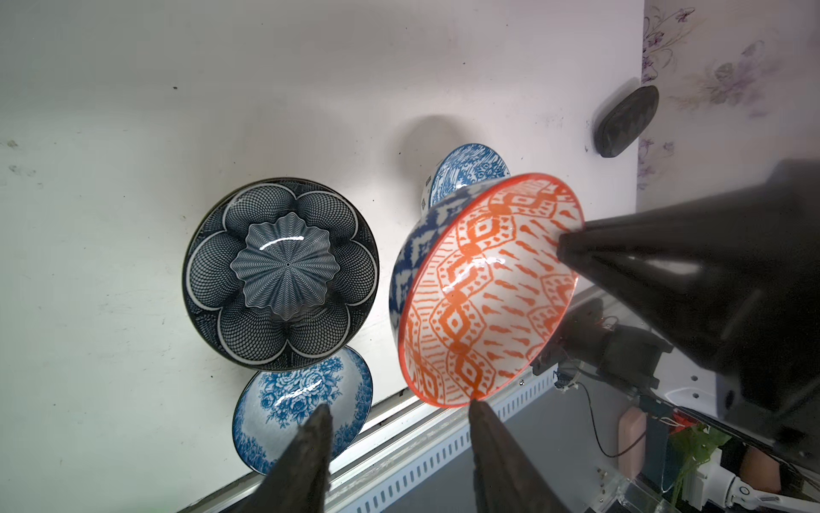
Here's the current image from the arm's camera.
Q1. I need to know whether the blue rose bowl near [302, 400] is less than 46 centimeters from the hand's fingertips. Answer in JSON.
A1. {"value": true}

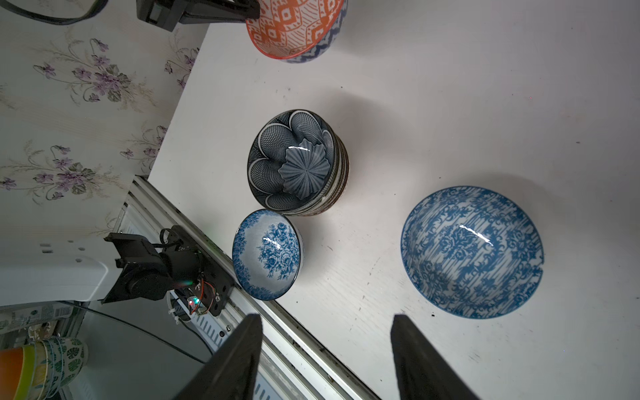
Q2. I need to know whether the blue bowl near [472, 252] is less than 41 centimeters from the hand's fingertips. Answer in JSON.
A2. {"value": true}

